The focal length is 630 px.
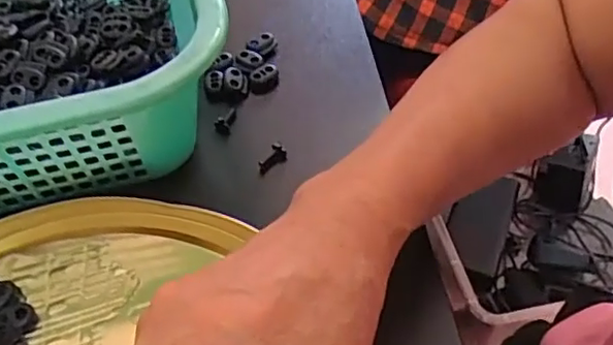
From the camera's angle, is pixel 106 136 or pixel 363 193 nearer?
pixel 363 193

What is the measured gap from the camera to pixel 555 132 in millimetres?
341

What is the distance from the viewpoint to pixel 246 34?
44.9cm

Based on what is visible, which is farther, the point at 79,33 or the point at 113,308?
the point at 79,33

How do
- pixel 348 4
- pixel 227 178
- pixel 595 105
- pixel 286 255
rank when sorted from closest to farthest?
1. pixel 286 255
2. pixel 595 105
3. pixel 227 178
4. pixel 348 4

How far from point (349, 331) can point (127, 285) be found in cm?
16.9

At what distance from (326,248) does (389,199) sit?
0.038 metres

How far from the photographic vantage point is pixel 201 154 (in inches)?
15.81

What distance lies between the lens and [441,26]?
32.33 inches

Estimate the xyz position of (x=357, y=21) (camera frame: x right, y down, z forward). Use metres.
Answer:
(0.038, -0.113, 0.468)

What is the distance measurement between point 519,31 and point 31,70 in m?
0.278

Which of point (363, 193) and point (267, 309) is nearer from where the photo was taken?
point (267, 309)

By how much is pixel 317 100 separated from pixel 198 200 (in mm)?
105

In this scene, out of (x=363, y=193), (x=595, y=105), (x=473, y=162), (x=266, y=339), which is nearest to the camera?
(x=266, y=339)

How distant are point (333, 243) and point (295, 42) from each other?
0.850 ft

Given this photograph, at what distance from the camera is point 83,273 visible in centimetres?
34.1

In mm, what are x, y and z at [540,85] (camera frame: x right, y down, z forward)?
(115, -43, 313)

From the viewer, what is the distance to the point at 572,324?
1.490ft

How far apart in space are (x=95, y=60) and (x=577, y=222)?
26.77 inches

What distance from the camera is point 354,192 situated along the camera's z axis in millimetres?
244

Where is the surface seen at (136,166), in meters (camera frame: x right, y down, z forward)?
(-0.096, -0.003, 0.351)

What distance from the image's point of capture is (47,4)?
0.429m

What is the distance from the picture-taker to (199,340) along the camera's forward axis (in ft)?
0.589
